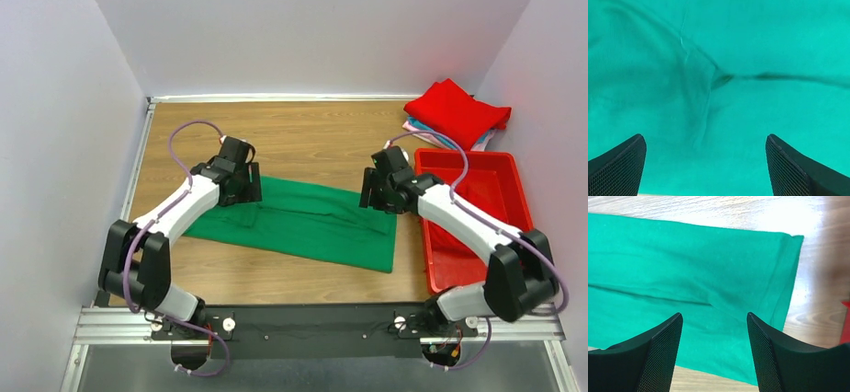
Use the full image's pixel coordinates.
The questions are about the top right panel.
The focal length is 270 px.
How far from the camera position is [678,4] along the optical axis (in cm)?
19.7

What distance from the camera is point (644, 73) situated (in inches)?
8.29

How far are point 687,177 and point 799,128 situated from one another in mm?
112

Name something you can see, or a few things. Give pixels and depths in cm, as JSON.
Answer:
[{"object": "green cloth", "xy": [782, 28], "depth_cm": 21.1}]

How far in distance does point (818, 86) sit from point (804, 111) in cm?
2.4

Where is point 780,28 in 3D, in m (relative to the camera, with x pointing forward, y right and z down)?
(0.211, 0.048, -0.054)

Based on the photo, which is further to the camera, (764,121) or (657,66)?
(764,121)

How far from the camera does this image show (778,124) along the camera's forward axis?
23.7cm

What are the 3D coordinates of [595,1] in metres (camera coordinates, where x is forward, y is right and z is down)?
(0.189, -0.087, -0.068)

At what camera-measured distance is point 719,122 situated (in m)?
0.232

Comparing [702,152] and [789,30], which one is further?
[702,152]

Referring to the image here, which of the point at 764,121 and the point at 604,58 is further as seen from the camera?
the point at 764,121

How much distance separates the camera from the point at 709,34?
20.7 centimetres

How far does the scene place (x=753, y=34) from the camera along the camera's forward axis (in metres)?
0.210

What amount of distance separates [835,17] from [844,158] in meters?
0.132

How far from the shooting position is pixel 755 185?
256 millimetres

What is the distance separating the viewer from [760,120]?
234 mm

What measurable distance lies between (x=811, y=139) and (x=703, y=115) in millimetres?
102
